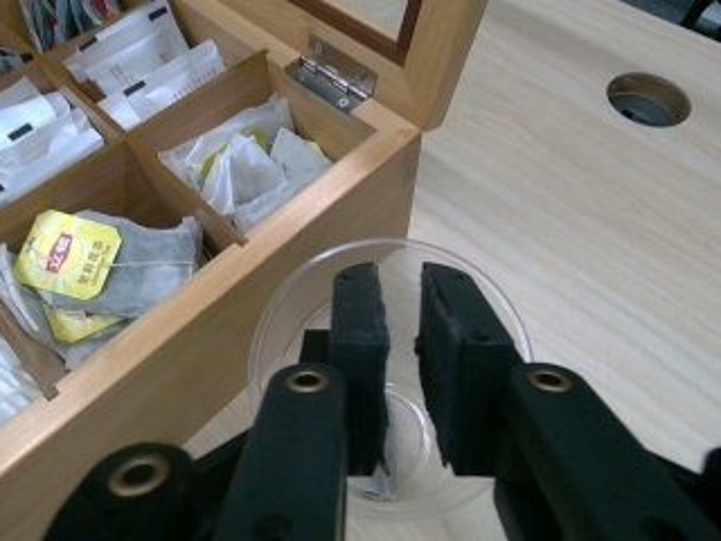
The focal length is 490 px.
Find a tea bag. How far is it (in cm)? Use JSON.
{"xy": [154, 264], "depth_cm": 17.3}
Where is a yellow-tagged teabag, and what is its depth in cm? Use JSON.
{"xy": [73, 244], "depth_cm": 17.4}
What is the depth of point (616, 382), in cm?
21.1
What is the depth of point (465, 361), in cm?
7.6
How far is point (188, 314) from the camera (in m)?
0.148
